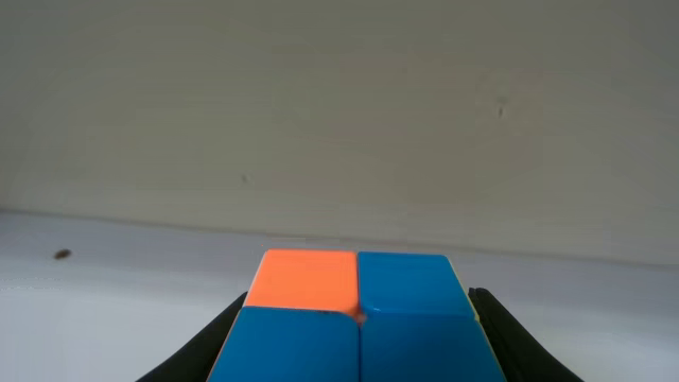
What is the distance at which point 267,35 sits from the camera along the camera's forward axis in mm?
183

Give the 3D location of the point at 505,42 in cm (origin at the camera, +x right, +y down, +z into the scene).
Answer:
(8.9, -8.1, 18.4)

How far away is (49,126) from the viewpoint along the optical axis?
20.7 cm

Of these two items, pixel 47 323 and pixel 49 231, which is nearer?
pixel 47 323

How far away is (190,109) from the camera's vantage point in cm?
20.2

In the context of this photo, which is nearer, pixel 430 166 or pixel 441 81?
pixel 441 81

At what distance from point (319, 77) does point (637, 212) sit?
8.84 inches

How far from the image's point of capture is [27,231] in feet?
0.744

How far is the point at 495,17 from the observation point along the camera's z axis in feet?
0.585

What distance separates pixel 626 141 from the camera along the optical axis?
20.6cm

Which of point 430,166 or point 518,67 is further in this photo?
point 430,166

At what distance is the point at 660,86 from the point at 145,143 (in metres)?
0.299

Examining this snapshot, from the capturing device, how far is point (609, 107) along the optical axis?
0.648 ft

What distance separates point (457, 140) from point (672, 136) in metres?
0.126

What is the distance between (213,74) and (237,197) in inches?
3.06

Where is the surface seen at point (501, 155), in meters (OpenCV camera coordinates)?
(0.100, -0.024, 0.212)

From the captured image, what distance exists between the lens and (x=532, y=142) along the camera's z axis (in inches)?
8.19

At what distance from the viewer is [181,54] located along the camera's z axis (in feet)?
0.616

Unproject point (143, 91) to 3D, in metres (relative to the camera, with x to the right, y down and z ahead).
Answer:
(-0.111, -0.058, 0.197)

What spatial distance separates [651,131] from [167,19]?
28.0cm

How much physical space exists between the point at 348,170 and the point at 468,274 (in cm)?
10.2
